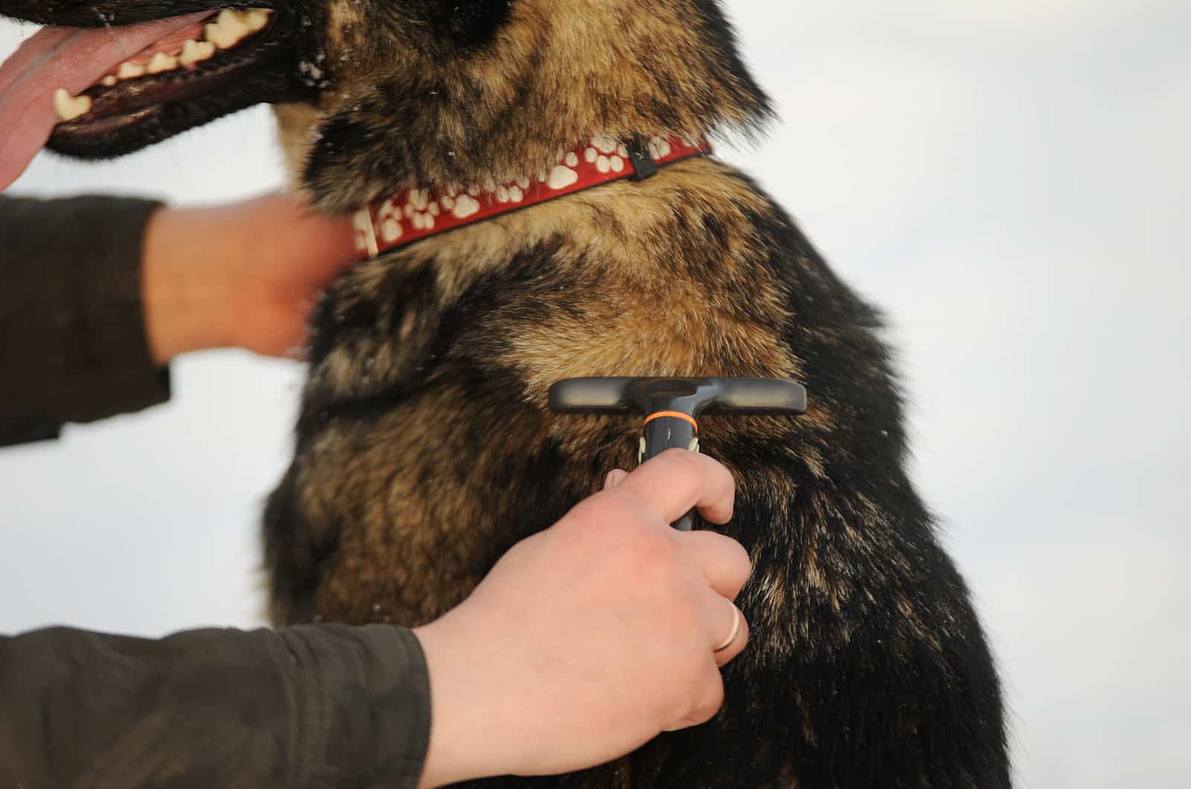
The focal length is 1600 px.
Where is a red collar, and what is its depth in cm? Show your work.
Location: (506, 198)
Opposite edges: (356, 234), (703, 141)
Span in pixels = √((703 − 356)² + (234 − 141)²) = 359 px
Physical span ≈ 12.5 cm
Depth = focal length × physical span ÷ span in pixels = 1600 × 12.5 ÷ 359 = 55.7 cm
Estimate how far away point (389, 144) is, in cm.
56.6
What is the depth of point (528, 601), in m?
0.394
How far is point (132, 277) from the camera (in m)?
0.658
